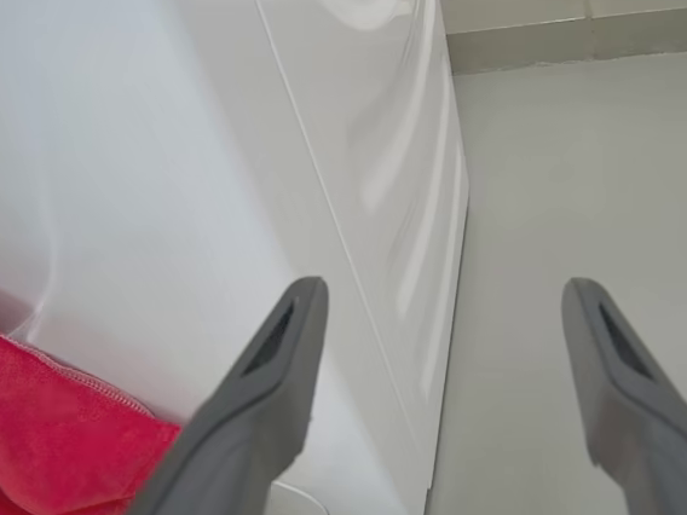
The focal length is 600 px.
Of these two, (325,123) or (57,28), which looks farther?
(325,123)

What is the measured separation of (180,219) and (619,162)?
61.9 centimetres

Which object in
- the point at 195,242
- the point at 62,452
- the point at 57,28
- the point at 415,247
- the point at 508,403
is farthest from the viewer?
the point at 508,403

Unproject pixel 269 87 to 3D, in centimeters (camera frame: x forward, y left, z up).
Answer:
(22.9, 2.8, 6.5)

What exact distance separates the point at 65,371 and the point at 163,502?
0.294m

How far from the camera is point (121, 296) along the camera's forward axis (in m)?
0.285

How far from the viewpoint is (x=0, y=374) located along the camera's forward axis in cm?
32.9

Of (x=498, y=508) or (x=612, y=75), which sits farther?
(x=612, y=75)

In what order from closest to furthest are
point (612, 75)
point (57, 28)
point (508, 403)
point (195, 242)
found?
point (57, 28)
point (195, 242)
point (508, 403)
point (612, 75)

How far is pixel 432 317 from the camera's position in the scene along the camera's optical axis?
0.494 m

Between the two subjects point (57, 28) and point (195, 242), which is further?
point (195, 242)

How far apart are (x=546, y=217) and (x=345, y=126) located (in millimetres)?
430

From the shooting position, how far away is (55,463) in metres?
0.343

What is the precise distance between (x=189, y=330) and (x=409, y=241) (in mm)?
184

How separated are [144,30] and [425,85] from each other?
1.119ft

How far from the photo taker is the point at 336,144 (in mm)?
295

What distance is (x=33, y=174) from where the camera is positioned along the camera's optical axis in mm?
252

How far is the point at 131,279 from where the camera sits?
10.77 inches

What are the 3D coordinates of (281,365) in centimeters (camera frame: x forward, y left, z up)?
(8.4, 0.8, -1.5)

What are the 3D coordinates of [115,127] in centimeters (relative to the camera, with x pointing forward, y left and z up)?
(21.1, 7.7, 4.5)

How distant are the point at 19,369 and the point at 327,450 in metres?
0.166

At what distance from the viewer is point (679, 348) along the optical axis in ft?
1.637

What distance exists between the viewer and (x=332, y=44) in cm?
28.9
